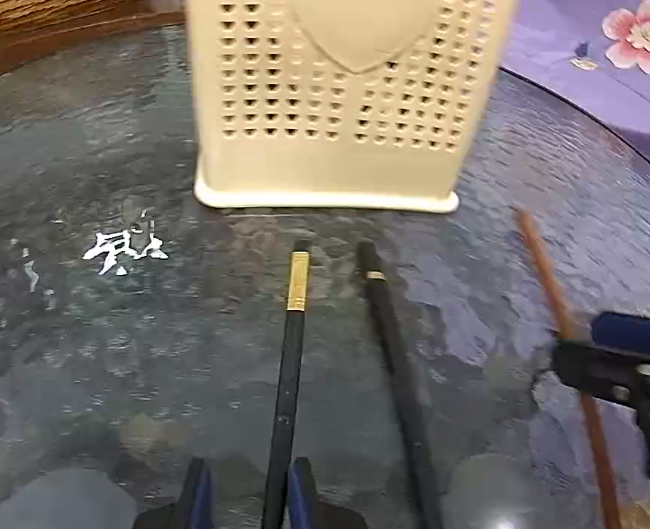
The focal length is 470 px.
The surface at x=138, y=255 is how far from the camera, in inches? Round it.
7 in.

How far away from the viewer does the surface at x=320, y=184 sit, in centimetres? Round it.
22 cm.

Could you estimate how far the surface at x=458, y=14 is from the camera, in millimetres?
166 mm.

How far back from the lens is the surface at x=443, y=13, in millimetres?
168 mm.

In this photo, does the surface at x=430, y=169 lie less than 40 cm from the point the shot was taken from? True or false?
True.

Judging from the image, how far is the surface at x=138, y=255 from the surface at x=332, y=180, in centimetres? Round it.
10 cm.

